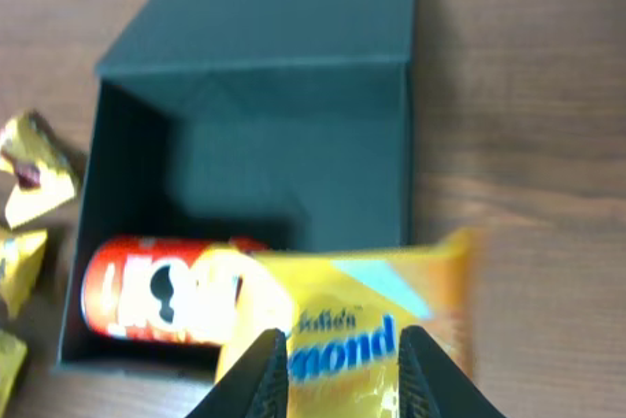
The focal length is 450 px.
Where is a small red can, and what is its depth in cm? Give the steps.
Location: (163, 283)
Opposite edges: (170, 342), (172, 239)
Apparent size = sqrt((172 - 170)^2 + (342 - 239)^2) = 103 px
Actual size: about 6.1 cm
Depth = focal length * actual size / apparent size = 450 * 6.1 / 103 = 26.7 cm
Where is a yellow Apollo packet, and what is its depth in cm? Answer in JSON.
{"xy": [19, 152], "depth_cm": 34.4}
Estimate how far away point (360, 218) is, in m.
0.313
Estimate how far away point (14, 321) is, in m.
0.351
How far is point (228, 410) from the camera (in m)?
0.064
